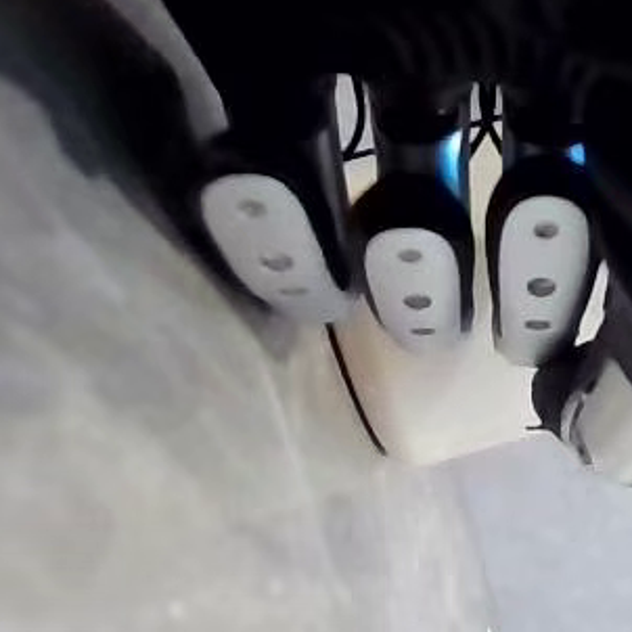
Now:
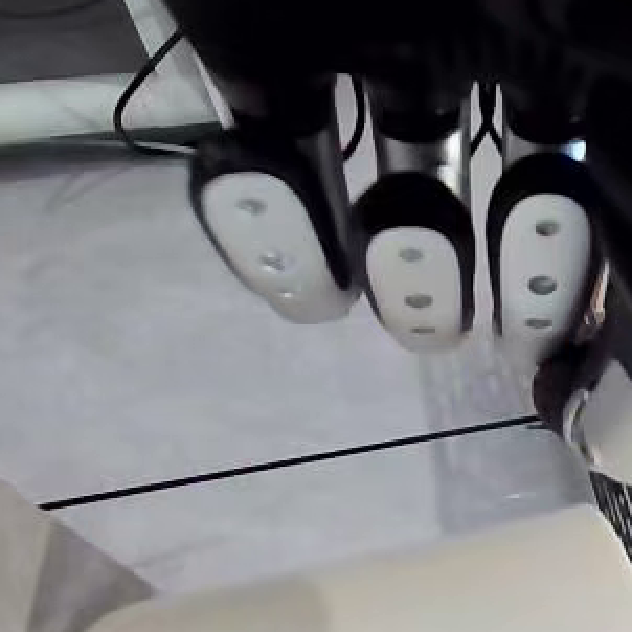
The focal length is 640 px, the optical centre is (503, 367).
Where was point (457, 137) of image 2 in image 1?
on the gripper
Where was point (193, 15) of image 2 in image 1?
on the gripper
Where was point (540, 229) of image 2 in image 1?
on the gripper
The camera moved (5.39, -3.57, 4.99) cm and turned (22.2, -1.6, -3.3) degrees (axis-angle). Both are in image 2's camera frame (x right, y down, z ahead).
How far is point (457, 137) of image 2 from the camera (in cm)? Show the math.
In image 1: it moves with the camera, so can't triangulate
Depth: about 12.6 cm
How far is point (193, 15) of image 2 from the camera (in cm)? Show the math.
In image 1: it moves with the camera, so can't triangulate
Depth: about 7.0 cm
